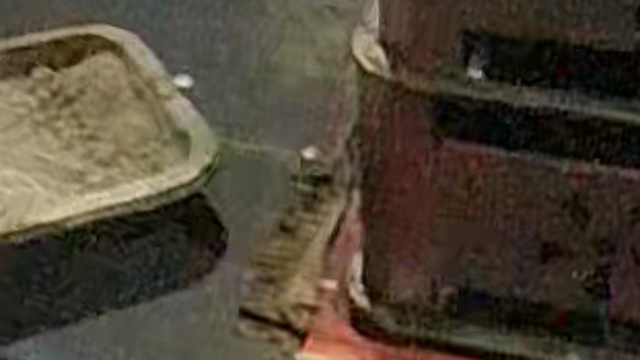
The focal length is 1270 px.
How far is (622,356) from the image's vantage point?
565 mm

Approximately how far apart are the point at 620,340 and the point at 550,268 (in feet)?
0.147

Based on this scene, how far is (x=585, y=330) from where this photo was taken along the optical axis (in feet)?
1.854

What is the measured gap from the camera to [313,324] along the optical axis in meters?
0.603

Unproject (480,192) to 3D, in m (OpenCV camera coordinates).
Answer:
(0.069, 0.005, 0.549)

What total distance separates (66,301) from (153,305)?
0.135ft

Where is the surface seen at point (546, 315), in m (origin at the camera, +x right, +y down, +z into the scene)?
(0.100, 0.060, 0.568)

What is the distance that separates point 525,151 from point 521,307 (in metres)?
0.079

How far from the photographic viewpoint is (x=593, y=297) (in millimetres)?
556

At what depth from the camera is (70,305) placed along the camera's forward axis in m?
0.609

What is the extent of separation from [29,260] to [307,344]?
0.139 meters

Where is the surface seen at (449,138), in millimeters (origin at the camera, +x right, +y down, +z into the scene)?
(55, -18, 542)

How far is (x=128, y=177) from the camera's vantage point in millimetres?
661

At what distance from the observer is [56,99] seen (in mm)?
732

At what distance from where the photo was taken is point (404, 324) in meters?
0.592

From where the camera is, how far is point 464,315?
0.581 meters

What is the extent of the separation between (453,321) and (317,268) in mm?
75
